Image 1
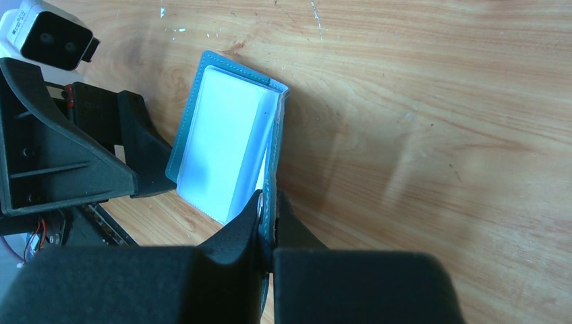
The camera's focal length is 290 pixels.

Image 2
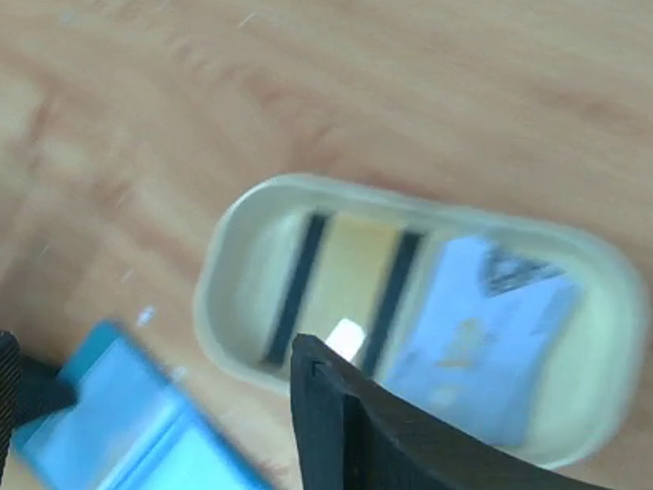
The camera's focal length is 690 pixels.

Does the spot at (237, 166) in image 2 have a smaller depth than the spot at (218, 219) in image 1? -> no
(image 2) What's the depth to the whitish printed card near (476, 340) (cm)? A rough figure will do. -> 34 centimetres
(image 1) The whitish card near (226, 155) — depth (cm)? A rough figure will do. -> 19 centimetres
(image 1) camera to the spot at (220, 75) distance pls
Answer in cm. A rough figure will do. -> 19 centimetres
